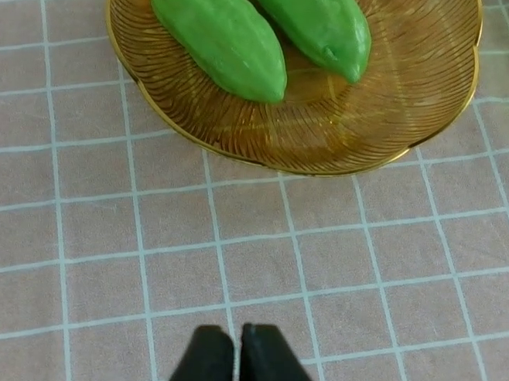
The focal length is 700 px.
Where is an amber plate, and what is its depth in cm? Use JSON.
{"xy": [340, 129], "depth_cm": 46.5}
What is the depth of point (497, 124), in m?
0.478
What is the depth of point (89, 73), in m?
0.466
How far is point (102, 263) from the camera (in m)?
0.417
